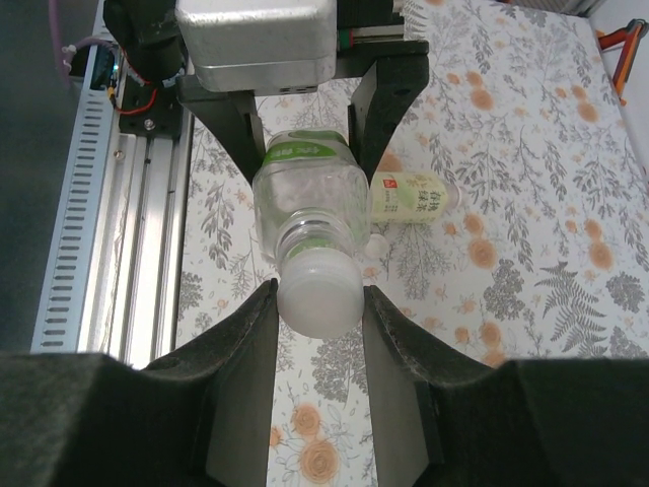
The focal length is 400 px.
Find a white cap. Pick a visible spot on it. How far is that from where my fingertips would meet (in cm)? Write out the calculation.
Where the fingertips would meet: pixel (321, 293), depth ≈ 14.9 cm
White cap: pixel (318, 304), depth ≈ 14.1 cm
Ahead = object depth − fingertip depth = 14.1 − 14.9 = -0.8 cm
Right of the fingertips ≈ -0.1 cm
Down from the fingertips ≈ 0.3 cm
Total distance = √(ahead² + right² + down²) = √((-0.8)² + (-0.1)² + 0.3²) = 0.9 cm
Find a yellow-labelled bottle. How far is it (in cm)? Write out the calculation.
Position in the image: (409, 197)
Edge pixels: (416, 171), (416, 223)
Size in the image = 223 − 171 = 52 px
Real size ≈ 6.4 cm
Distance from the camera = focal length × real size ÷ size in the image = 400 × 6.4 ÷ 52 = 49.2 cm
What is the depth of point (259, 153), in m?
0.212
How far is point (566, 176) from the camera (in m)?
0.614
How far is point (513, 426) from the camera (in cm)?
3.8
